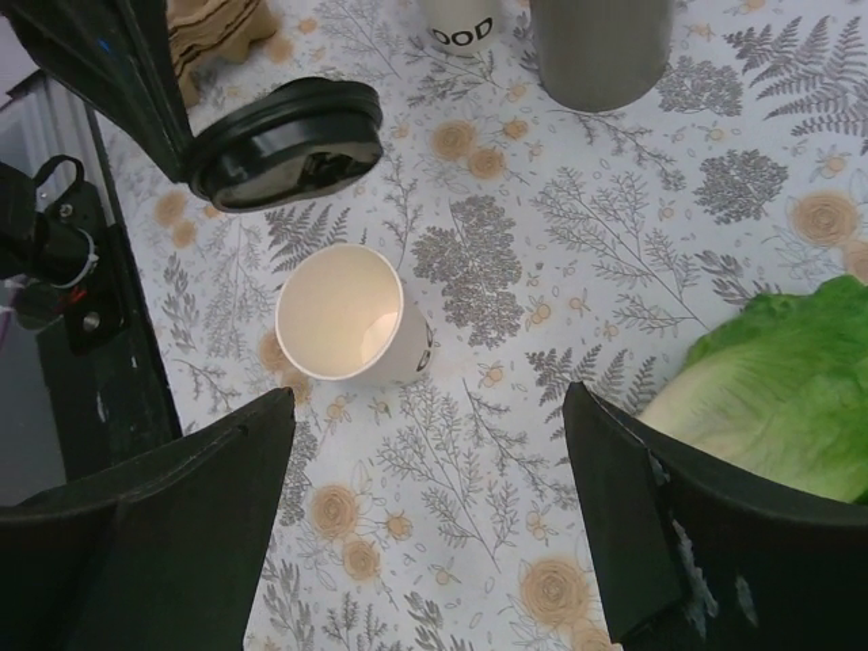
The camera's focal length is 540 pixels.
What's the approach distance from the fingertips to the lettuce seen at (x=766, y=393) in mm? 67
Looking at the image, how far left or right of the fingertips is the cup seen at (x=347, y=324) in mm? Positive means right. -63
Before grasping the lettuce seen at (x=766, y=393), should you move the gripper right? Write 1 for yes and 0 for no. 1
